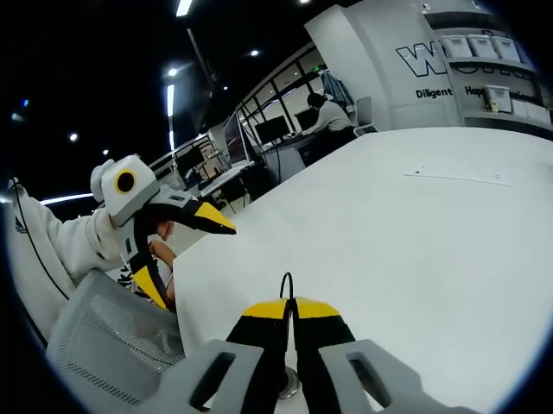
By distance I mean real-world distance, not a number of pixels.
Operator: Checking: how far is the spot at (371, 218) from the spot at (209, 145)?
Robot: Somewhere around 5580 mm.
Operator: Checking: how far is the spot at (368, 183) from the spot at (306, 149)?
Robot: Somewhere around 1835 mm.
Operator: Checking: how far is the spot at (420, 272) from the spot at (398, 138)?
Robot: Somewhere around 717 mm.
